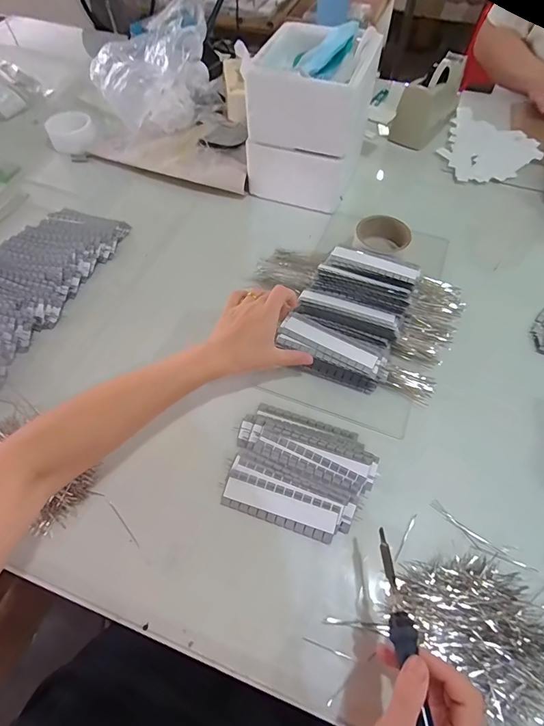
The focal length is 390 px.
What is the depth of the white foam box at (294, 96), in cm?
63.7
